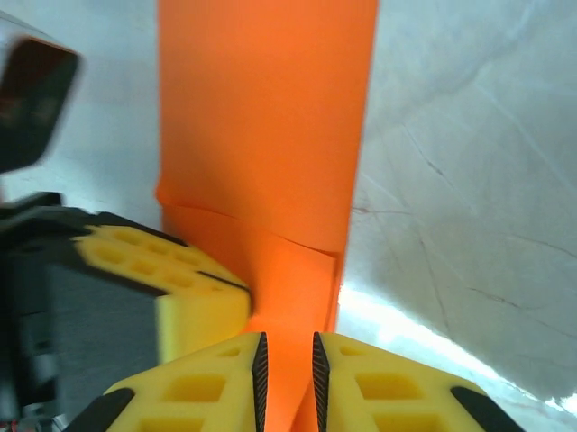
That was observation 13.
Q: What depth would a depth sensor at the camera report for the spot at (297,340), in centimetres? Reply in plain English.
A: From the viewpoint of this photo, the spot at (297,340) is 13.1 cm away.
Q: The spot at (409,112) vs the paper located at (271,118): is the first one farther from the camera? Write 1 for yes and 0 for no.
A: 0
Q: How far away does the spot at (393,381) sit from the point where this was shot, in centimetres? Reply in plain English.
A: The spot at (393,381) sits 7.1 cm from the camera.
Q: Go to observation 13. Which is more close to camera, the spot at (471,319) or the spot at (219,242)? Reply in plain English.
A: Of the spot at (471,319) and the spot at (219,242), the one in front from the camera's view is the spot at (471,319).
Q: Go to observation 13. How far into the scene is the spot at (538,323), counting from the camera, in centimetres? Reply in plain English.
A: The camera's distance to the spot at (538,323) comes out to 8.4 cm.
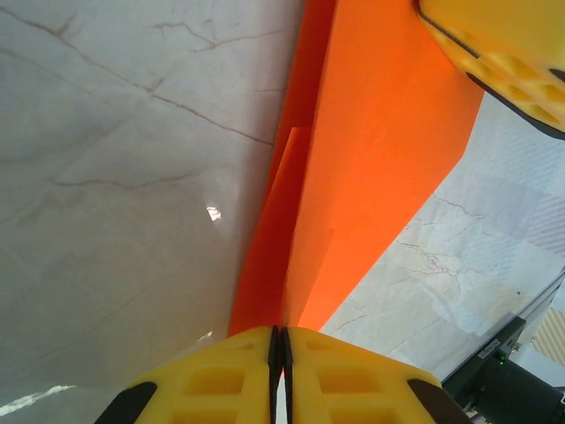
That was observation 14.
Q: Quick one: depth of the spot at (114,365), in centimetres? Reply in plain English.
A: The estimated depth of the spot at (114,365) from the camera is 7.7 cm.
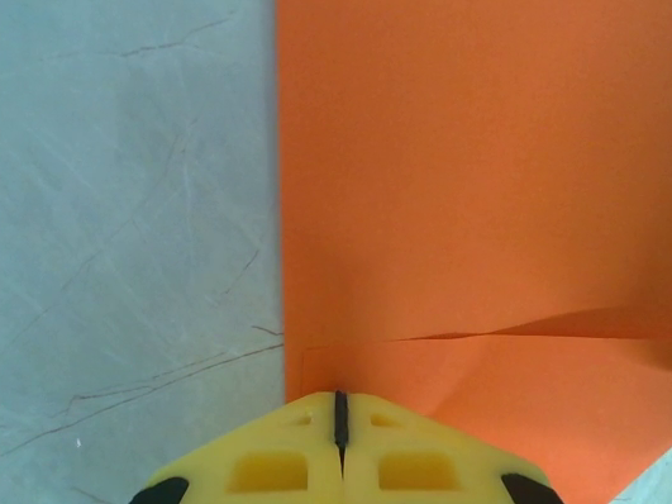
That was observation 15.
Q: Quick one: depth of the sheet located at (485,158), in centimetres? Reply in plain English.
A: Measured from the camera, the sheet located at (485,158) is 9.1 cm away.
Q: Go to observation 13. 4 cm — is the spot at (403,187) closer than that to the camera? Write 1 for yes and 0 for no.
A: 0
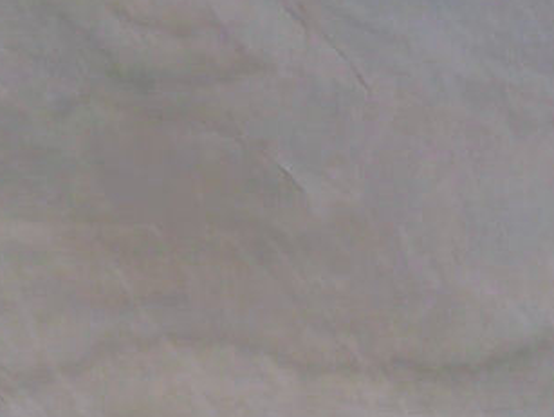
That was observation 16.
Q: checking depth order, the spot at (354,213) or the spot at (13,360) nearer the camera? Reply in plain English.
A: In the comparison between the spot at (354,213) and the spot at (13,360), the closer to the camera is the spot at (13,360).
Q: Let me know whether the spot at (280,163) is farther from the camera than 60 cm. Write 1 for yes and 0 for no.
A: 0
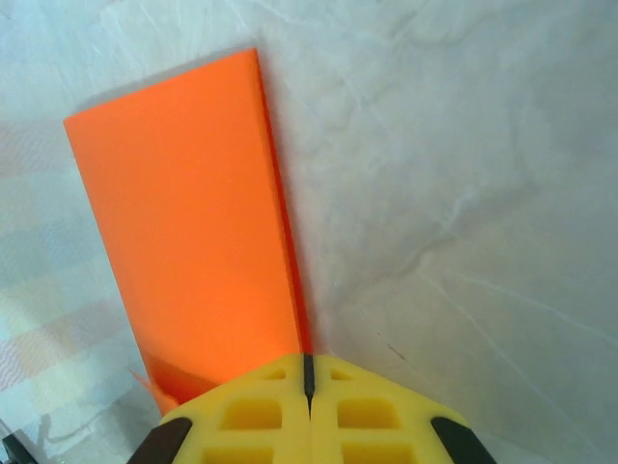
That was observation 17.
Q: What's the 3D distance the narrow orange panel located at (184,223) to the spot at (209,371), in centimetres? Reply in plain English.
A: A string stretched from the narrow orange panel located at (184,223) to the spot at (209,371) would measure 5.6 cm.
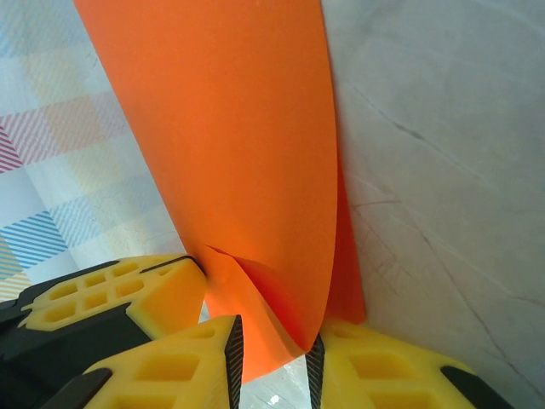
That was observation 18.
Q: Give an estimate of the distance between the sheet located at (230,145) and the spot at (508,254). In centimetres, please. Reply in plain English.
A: Straight-line distance, the sheet located at (230,145) to the spot at (508,254): 6.8 cm.
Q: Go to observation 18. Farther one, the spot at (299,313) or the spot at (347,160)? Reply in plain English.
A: Comparing the spot at (299,313) with the spot at (347,160), the object at greater depth is the spot at (299,313).
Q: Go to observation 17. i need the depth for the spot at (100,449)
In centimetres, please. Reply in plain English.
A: From the lens, the spot at (100,449) is about 25.3 cm away.
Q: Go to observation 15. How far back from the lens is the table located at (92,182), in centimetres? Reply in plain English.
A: The table located at (92,182) has a depth from the camera of 7.8 cm.
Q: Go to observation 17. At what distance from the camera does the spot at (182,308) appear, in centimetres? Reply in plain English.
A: Relative to the camera, the spot at (182,308) sits at a depth of 13.4 cm.
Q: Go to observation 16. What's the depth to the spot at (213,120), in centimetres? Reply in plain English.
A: The depth of the spot at (213,120) is 28.7 cm.
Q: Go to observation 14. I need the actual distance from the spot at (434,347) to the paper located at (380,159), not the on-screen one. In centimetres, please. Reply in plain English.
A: The real-world distance between the spot at (434,347) and the paper located at (380,159) is approximately 18.3 cm.
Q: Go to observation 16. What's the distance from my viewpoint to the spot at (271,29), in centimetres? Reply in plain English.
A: The spot at (271,29) is at a depth of 30.5 cm.
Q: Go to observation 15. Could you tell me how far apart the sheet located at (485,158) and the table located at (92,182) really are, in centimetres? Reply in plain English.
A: Going straight from the sheet located at (485,158) to the table located at (92,182) covers 6.7 cm.
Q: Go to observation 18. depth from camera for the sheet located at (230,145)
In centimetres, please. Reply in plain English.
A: The depth of the sheet located at (230,145) is 9.4 cm.
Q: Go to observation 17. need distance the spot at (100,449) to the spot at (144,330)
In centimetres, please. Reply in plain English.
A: Straight-line distance, the spot at (100,449) to the spot at (144,330): 15.9 cm.
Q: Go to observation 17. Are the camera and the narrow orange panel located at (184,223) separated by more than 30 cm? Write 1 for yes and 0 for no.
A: 0
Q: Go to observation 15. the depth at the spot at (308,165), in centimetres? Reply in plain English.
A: The distance between the lens and the spot at (308,165) is 8.4 cm.
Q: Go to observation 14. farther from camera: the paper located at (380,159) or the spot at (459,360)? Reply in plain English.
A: Checking the paper located at (380,159) against the spot at (459,360), the farther from the camera turns out to be the spot at (459,360).
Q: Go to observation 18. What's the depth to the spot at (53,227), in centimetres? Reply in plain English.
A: The camera is separated from the spot at (53,227) by 61.8 cm.
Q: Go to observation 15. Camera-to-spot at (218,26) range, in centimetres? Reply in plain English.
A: The camera's distance to the spot at (218,26) comes out to 7.6 cm.
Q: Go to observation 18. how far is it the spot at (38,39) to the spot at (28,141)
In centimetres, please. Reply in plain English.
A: The spot at (38,39) and the spot at (28,141) sit about 24.9 cm from each other.
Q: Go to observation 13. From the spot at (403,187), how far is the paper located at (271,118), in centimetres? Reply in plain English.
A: The direct distance between the spot at (403,187) and the paper located at (271,118) works out to 5.0 cm.
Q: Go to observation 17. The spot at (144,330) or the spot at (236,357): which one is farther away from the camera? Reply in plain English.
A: As for the spot at (144,330) and the spot at (236,357), the farther away is the spot at (144,330).
